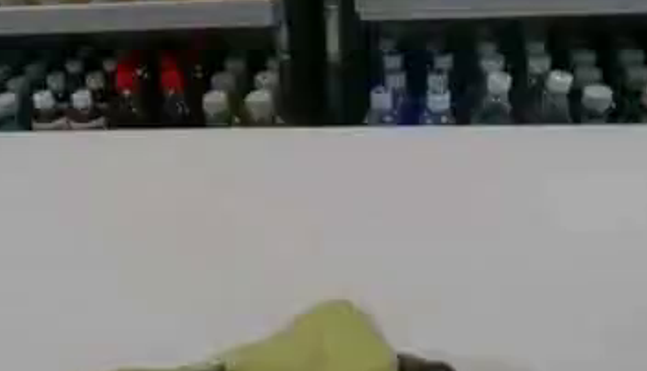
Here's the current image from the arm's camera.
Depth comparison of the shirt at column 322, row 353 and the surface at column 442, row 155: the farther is the surface at column 442, row 155.
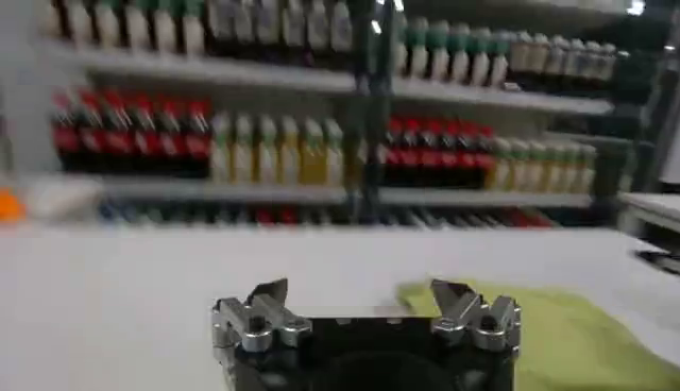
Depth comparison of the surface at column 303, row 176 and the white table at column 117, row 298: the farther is the surface at column 303, row 176.
